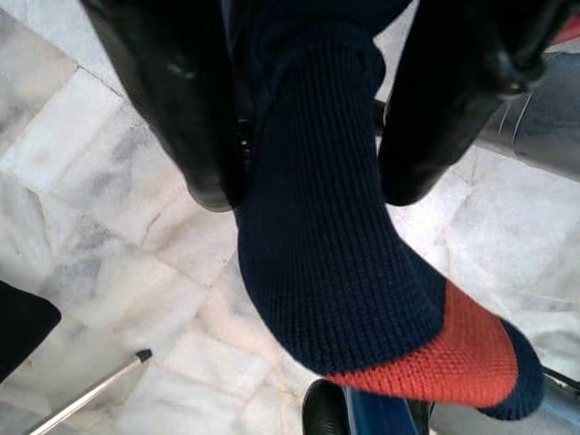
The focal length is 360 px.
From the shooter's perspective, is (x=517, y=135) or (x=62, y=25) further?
(x=62, y=25)

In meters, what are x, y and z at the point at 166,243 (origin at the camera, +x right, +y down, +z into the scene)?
(-0.291, 0.049, 0.861)

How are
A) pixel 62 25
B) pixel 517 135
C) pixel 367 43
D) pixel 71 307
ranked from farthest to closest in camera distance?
pixel 71 307
pixel 62 25
pixel 517 135
pixel 367 43

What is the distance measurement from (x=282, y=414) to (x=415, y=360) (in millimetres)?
1033

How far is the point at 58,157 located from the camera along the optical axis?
80.8 centimetres

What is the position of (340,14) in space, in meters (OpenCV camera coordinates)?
(0.009, -0.038, 0.067)

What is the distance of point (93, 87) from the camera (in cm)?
77.4

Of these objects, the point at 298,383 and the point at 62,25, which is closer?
the point at 62,25

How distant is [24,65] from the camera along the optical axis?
29.95 inches

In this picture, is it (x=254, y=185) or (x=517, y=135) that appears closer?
(x=254, y=185)

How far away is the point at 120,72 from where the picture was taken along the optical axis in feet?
0.200

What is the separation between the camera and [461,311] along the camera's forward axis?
2.63 inches

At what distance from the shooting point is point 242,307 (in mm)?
900

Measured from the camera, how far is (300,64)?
66mm

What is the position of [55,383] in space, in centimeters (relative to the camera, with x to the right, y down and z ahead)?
(-61.3, 42.2, 95.0)

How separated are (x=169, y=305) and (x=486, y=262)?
2.525 feet

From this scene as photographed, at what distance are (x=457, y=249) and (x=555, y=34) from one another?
2.835 ft

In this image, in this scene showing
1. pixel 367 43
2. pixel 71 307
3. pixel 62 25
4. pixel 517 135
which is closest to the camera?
pixel 367 43

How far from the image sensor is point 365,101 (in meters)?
0.066

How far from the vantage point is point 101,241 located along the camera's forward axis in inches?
33.75

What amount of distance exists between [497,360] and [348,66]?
0.060 metres

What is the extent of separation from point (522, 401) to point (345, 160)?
0.065 metres

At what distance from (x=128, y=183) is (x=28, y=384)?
613mm
